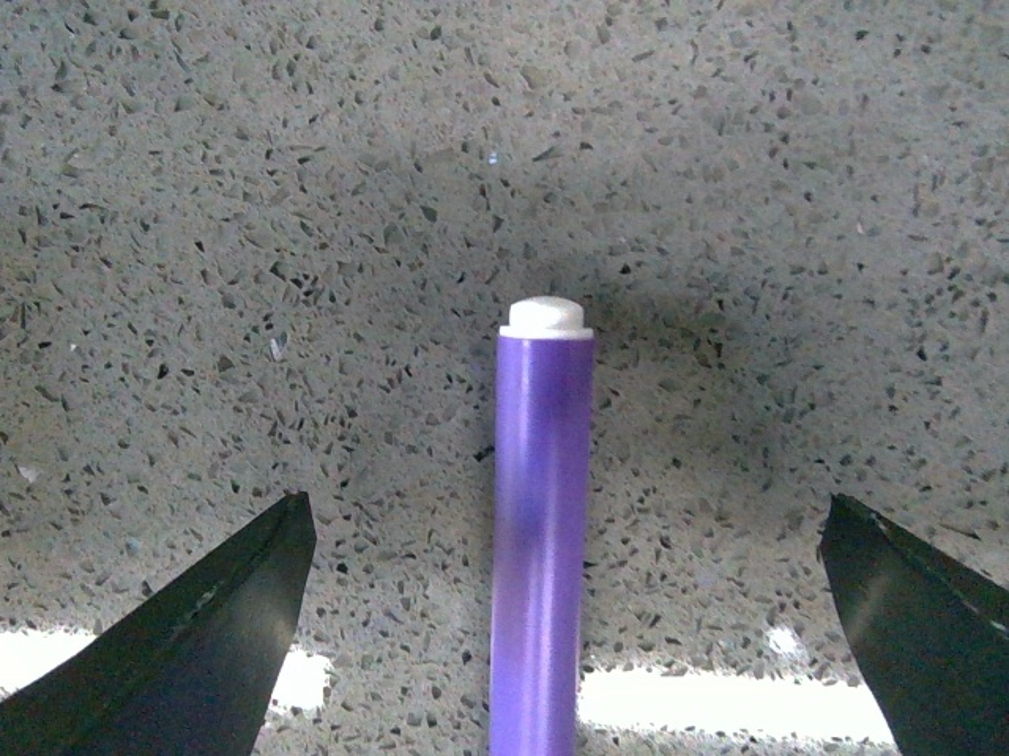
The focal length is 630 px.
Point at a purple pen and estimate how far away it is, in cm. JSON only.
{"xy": [544, 342], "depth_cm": 9.8}
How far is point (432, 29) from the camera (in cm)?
10.5
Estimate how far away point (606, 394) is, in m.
0.11
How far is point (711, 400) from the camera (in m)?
0.11
